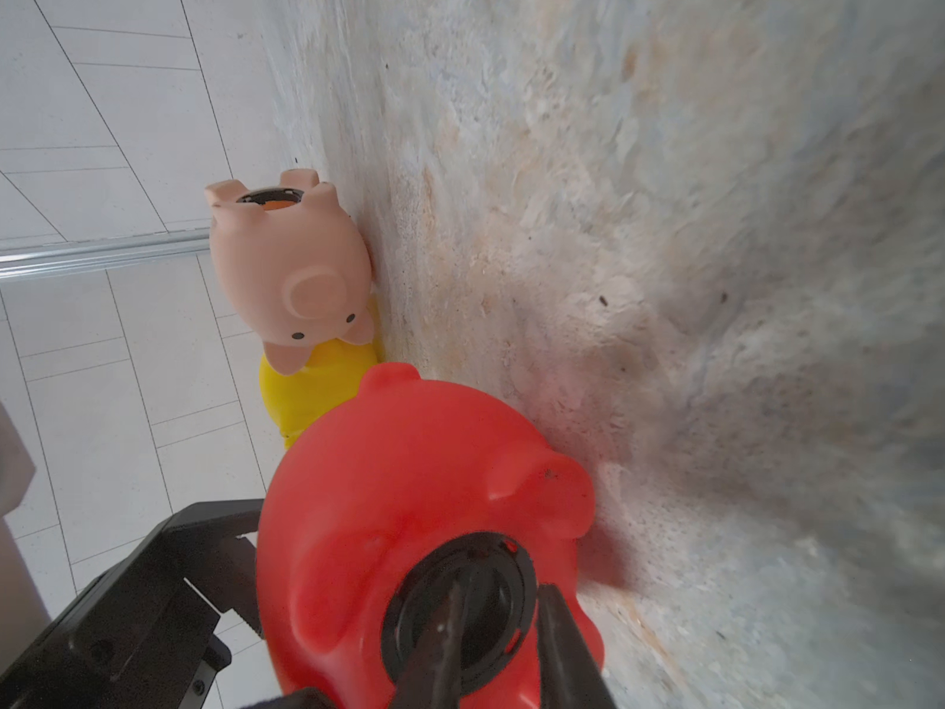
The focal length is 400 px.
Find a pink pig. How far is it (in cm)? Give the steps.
Pixel: (286, 242)
Edge pixels: (262, 189), (324, 341)
Apparent size = sqrt((324 - 262)**2 + (341 - 189)**2) = 164 px
True size ~ 11.3 cm
Distance from the camera = focal length * true size / apparent size = 400 * 11.3 / 164 = 27.6 cm
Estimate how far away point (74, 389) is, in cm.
65.2
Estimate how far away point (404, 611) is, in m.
0.096
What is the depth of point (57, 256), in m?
0.666
